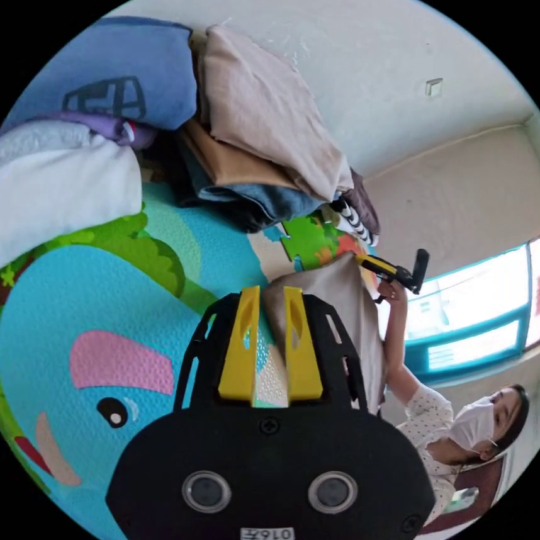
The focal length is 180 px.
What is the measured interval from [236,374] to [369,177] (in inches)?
78.15

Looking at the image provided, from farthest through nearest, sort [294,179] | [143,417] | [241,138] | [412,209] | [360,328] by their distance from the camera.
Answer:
[412,209] → [360,328] → [294,179] → [241,138] → [143,417]

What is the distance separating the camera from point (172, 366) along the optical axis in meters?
0.145

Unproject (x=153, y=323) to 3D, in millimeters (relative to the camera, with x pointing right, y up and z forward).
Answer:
(-117, -50, 150)

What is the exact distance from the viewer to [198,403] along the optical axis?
0.051 meters

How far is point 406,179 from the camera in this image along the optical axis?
4.358 ft

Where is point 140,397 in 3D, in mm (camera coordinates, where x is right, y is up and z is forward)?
(-122, -113, 109)

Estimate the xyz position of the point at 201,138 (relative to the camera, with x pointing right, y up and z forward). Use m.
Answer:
(-0.071, 0.137, 0.149)

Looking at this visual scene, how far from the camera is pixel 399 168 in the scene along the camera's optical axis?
1.333 m

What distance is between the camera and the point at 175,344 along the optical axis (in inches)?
6.19

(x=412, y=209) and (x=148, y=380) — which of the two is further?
(x=412, y=209)

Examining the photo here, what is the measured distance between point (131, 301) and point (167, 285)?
4.2 centimetres

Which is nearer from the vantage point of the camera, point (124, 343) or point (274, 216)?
point (124, 343)

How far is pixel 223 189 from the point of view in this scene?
19.2 centimetres

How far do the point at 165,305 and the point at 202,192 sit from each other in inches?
4.90

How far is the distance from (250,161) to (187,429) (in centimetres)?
22.0

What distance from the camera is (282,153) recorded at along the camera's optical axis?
0.604 ft

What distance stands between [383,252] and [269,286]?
176.4 centimetres

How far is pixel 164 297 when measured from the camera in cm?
16.6

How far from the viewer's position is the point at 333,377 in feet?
0.198

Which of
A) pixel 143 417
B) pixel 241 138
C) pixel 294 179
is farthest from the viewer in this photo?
pixel 294 179

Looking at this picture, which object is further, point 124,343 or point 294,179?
point 294,179

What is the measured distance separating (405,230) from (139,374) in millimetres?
2051
